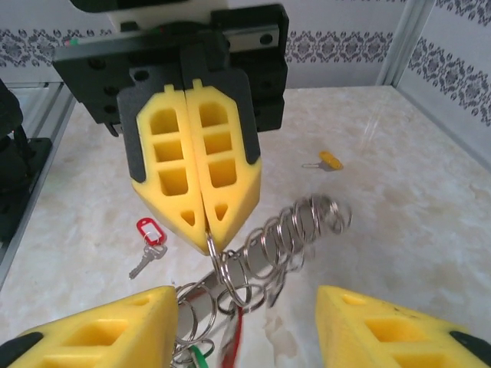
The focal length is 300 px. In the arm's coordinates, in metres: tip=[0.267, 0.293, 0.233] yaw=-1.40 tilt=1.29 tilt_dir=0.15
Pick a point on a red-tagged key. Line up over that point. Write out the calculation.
Red-tagged key: pixel (149, 234)
Where the gripper would land: below the image
Error right in the image ≈ -0.103 m
Error up in the image ≈ 0.192 m
Image right, in the arm's axes = (cos(yaw), sin(yaw)) = (cos(-1.40), sin(-1.40)) = (0.170, -0.985)
Image up, in the arm's axes = (-sin(yaw), cos(yaw)) = (0.985, 0.170)
Move = error right × image right + error up × image up = -0.103 × (0.170, -0.985) + 0.192 × (0.985, 0.170) = (0.172, 0.134) m
Goal = tip + move = (0.267, 0.293) + (0.172, 0.134) = (0.439, 0.427) m
Distance to move = √(0.172² + 0.134²) = 0.218 m
Already lined up (within 0.02 m)? 0.218 ≥ 0.02, so no
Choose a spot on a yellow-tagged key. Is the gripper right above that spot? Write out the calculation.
Yellow-tagged key: pixel (328, 161)
Where the gripper would land: below the image
Error right in the image ≈ 0.153 m
Error up in the image ≈ 0.350 m
Image right, in the arm's axes = (cos(yaw), sin(yaw)) = (cos(-1.40), sin(-1.40)) = (0.170, -0.985)
Image up, in the arm's axes = (-sin(yaw), cos(yaw)) = (0.985, 0.170)
Move = error right × image right + error up × image up = 0.153 × (0.170, -0.985) + 0.350 × (0.985, 0.170) = (0.371, -0.091) m
Goal = tip + move = (0.267, 0.293) + (0.371, -0.091) = (0.638, 0.202) m
Distance to move = √(0.371² + (-0.091)²) = 0.382 m
Lined up (within 0.02 m)? 0.382 ≥ 0.02, so no
